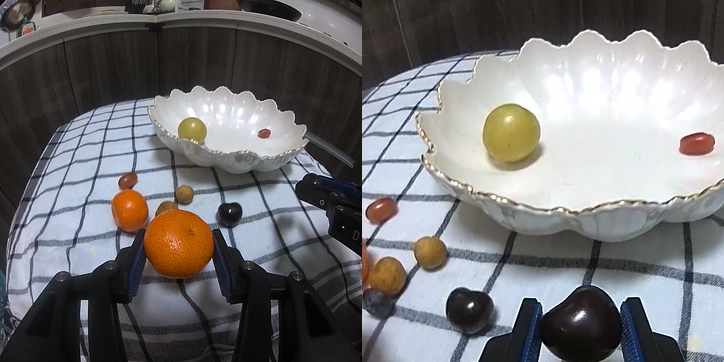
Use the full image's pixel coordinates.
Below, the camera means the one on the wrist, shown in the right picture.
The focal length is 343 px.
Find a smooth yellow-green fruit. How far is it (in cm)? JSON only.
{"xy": [511, 131], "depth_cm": 25.6}
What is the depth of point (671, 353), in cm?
8.8
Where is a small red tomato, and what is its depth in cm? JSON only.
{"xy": [697, 144], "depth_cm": 26.5}
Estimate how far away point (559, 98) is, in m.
0.35
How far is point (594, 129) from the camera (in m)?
0.32
